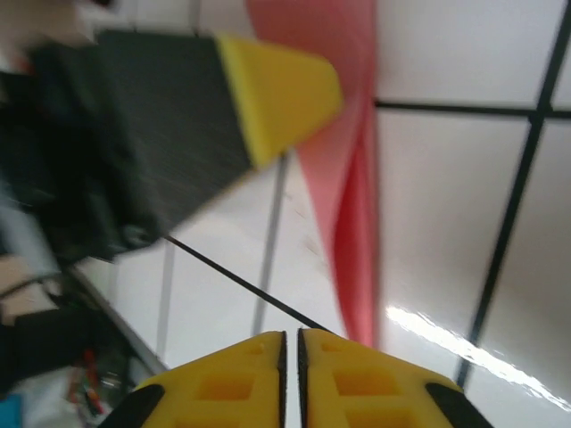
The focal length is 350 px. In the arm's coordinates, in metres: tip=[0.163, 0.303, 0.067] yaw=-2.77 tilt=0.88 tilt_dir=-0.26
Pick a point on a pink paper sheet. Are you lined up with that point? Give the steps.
Pink paper sheet: at (350, 187)
Going straight down, the gripper lands at: (399, 306)
Gap right in the image ≈ -0.018 m
Gap up in the image ≈ 0.047 m
Image right, in the arm's axes = (cos(yaw), sin(yaw)) = (cos(-2.77), sin(-2.77)) = (-0.932, -0.363)
Image up, in the arm's axes = (-sin(yaw), cos(yaw)) = (0.363, -0.932)
Move = gap right × image right + gap up × image up = -0.018 × (-0.932, -0.363) + 0.047 × (0.363, -0.932) = (0.034, -0.037) m
Goal = tip + move = (0.163, 0.303) + (0.034, -0.037) = (0.197, 0.266) m
Distance to move = √(0.034² + (-0.037)²) = 0.050 m
Lined up (within 0.02 m)? 0.050 ≥ 0.02, so no
